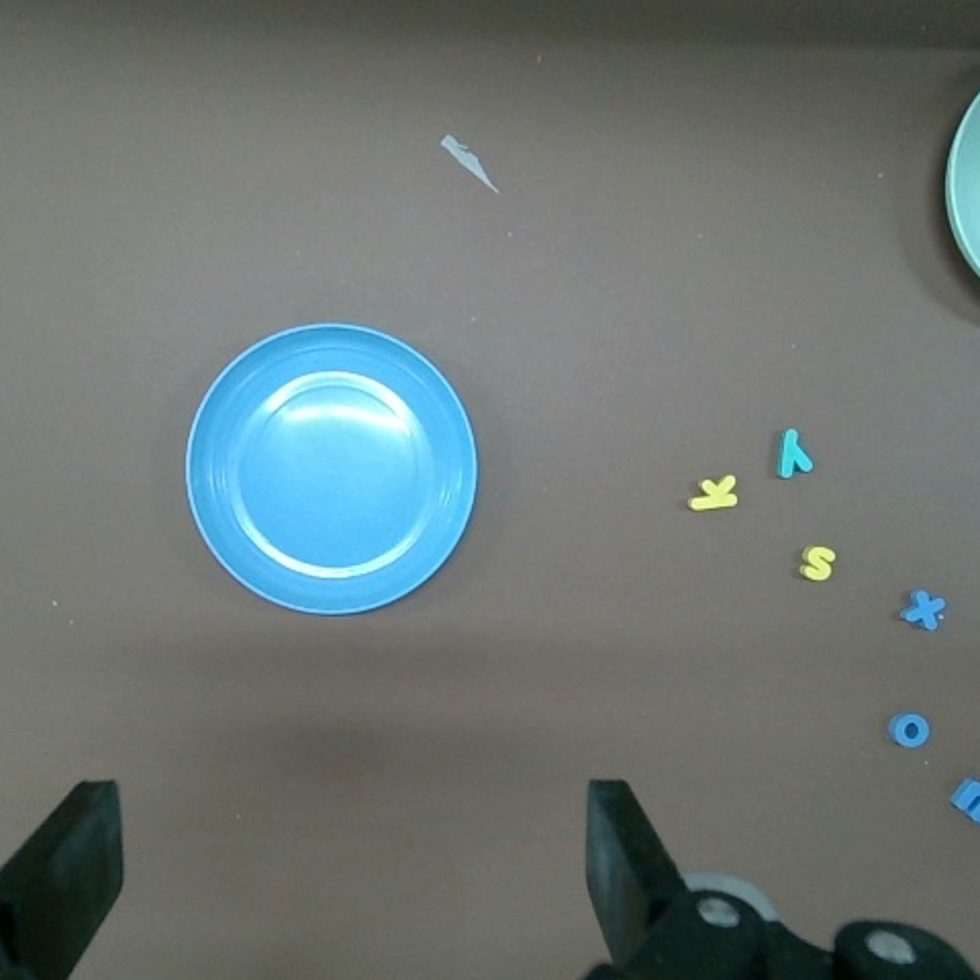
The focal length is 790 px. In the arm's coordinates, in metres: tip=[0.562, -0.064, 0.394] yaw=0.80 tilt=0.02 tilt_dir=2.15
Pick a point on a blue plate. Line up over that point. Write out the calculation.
Blue plate: pixel (329, 448)
Going straight down, the gripper lands at: (390, 551)
Error right in the image ≈ -0.041 m
Error up in the image ≈ 0.073 m
Image right, in the arm's axes = (cos(yaw), sin(yaw)) = (cos(0.80), sin(0.80)) = (0.697, 0.717)
Image up, in the arm's axes = (-sin(yaw), cos(yaw)) = (-0.717, 0.697)
Move = error right · image right + error up · image up = -0.041 · (0.697, 0.717) + 0.073 · (-0.717, 0.697) = (-0.081, 0.021) m
Target = tip + move = (0.562, -0.064) + (-0.081, 0.021) = (0.481, -0.043) m
Length of the move = √((-0.081)² + 0.021²) = 0.084 m
Lined up to begin with (within 0.02 m)? 0.084 ≥ 0.02, so no
